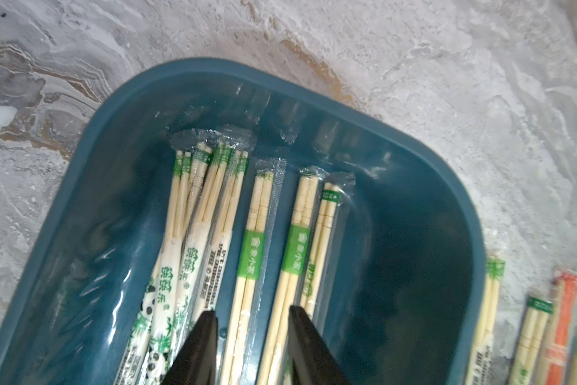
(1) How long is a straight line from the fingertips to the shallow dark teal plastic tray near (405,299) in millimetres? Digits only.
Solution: 80
